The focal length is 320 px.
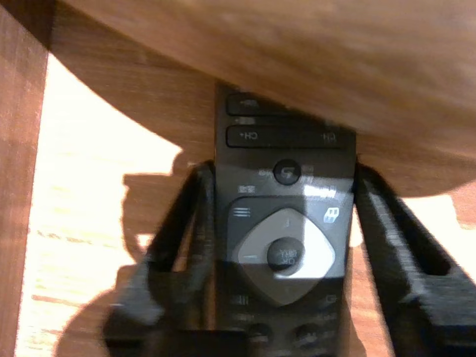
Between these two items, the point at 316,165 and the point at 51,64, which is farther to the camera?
the point at 51,64

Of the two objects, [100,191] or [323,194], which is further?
[100,191]

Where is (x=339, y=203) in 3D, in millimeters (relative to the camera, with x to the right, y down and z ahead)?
(28, 7, 87)

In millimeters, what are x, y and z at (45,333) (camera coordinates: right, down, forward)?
(-90, 73, 150)

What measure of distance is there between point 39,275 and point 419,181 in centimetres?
18.1

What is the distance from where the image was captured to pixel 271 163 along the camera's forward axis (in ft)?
0.28

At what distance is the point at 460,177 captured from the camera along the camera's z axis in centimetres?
14.0

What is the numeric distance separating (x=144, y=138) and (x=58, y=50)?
0.191 feet

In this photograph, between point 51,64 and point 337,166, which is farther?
point 51,64

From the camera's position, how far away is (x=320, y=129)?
87 mm

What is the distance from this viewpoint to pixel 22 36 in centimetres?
13.4

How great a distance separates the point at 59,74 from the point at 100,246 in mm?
82

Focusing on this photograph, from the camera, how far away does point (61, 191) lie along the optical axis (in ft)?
0.49

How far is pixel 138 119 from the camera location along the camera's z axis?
0.484 feet

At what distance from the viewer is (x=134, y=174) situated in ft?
0.49

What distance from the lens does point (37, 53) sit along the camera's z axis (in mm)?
143

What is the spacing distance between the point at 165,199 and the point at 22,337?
0.10 metres

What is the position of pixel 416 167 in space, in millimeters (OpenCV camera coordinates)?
(80, -5, 140)

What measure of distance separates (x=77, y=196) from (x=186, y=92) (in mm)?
70

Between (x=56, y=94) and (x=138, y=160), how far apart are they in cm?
5.0

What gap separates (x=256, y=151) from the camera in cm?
8.7
